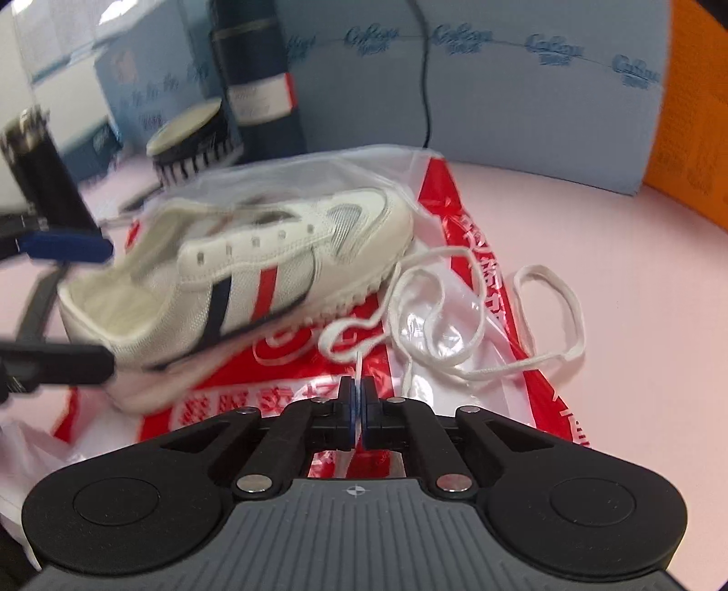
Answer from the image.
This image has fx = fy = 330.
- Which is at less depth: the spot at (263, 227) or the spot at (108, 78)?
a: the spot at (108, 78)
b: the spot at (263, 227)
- b
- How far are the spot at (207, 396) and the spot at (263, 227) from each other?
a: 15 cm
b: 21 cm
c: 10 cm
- c
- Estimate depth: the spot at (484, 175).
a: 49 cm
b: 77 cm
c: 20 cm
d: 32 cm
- d
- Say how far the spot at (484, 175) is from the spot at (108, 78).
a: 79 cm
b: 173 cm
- a
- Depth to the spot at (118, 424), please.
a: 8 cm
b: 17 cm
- b
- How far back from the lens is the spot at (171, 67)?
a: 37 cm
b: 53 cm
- a
